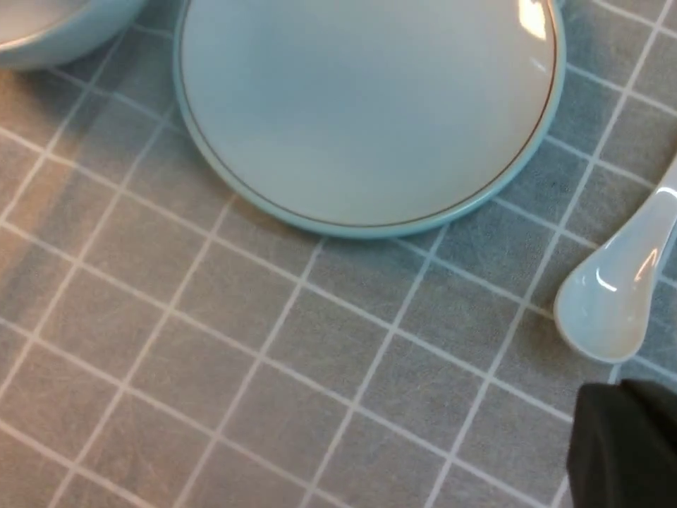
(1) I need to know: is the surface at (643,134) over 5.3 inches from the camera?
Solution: yes
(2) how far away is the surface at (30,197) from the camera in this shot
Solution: about 12.6 inches
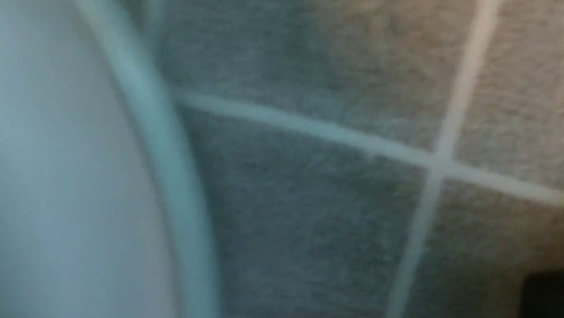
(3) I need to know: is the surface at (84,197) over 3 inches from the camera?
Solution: yes
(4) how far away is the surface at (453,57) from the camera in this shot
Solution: about 4.1 inches
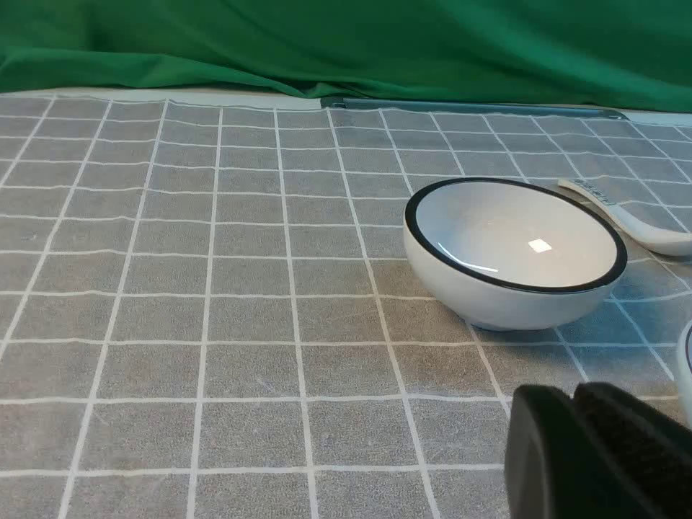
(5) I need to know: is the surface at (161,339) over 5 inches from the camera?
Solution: yes
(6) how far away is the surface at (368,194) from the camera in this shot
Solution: about 18.5 inches
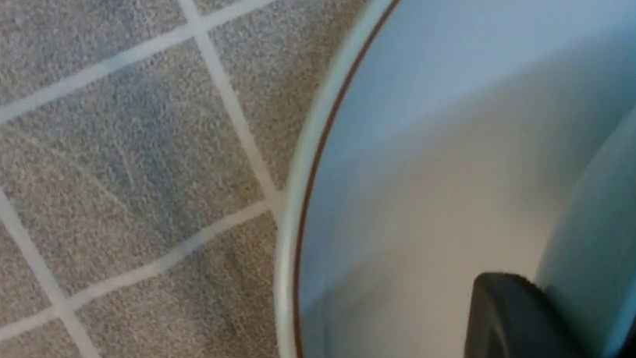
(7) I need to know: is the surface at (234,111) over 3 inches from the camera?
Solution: yes
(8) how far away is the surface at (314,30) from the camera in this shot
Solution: about 5.4 inches
